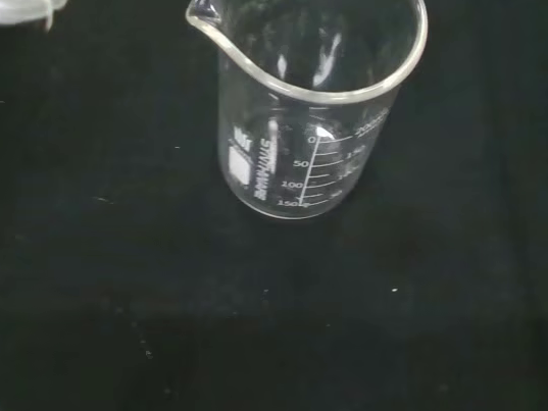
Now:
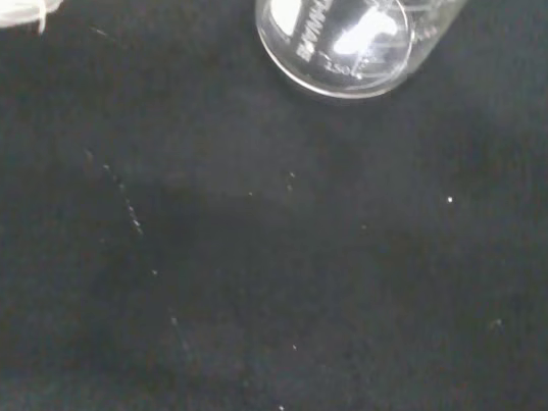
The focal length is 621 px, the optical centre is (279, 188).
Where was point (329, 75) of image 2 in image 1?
[283, 208]
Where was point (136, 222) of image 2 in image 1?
[148, 352]
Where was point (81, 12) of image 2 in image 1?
[85, 185]
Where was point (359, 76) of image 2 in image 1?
[306, 206]
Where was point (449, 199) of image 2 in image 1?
[394, 289]
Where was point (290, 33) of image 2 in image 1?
[246, 183]
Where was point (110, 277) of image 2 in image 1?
[132, 399]
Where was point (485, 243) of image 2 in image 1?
[427, 322]
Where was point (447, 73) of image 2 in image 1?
[381, 183]
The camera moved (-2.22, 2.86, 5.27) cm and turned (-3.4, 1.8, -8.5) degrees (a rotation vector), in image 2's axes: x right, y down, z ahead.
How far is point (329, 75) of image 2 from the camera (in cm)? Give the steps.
Same point in image 1: (283, 208)
Lens distortion: small
Corrected for the turn = (283, 208) rotated by (3.4, -1.8, 8.5) degrees = (263, 170)
Disparity in y = 170 - 75 = 95 px
Pixels from centre = 170 - 188 = -18 px
Depth = (focal length * move down - pixels from centre * move ahead) / disparity = (621 * 2.86 - (-18) * 5.27) / 95 = (1776.06 - (-94.86)) / 95 = 1870.92 / 95 = 19.7 cm
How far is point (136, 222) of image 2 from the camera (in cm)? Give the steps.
Same point in image 1: (148, 352)
Lens distortion: small
Corrected for the turn = (148, 352) rotated by (3.4, -1.8, 8.5) degrees = (109, 292)
Disparity in y = 292 - 222 = 70 px
Pixels from centre = 292 - 188 = 104 px
Depth = (focal length * move down - pixels from centre * move ahead) / disparity = (621 * 2.86 - 104 * 5.27) / 70 = (1776.06 - 548.08) / 70 = 1227.98 / 70 = 17.5 cm
